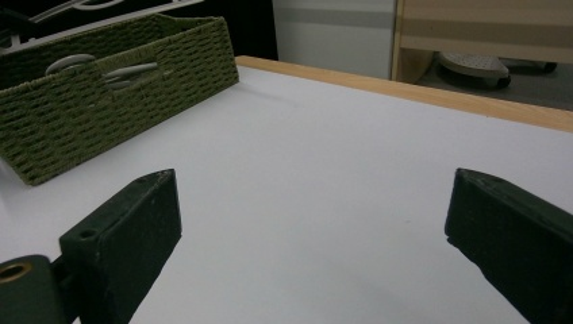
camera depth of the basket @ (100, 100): 41.4 centimetres
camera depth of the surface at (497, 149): 33.0 centimetres
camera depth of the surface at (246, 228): 28.7 centimetres
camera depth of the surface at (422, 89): 47.8 centimetres
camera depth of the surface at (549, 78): 158.4 centimetres
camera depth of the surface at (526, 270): 6.8 centimetres
